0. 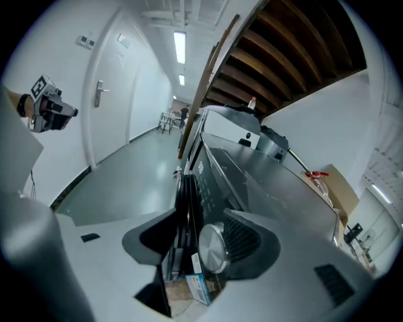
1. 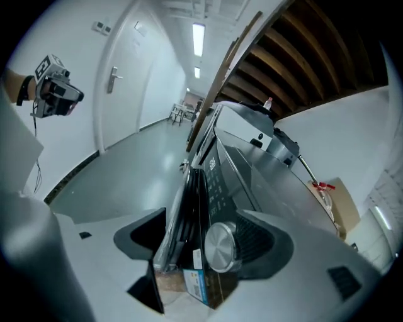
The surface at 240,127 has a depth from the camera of 2.1 feet.
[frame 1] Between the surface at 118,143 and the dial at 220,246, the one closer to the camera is the dial at 220,246.
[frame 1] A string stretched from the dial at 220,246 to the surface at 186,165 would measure 4.2 feet.
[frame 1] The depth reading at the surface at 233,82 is 3.5 feet.
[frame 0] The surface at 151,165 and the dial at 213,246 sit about 5.3 feet from each other.
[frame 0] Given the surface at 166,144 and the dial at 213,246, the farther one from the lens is the surface at 166,144.
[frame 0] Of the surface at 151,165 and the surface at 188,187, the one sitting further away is the surface at 151,165.
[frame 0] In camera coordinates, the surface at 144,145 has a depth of 6.5 feet.
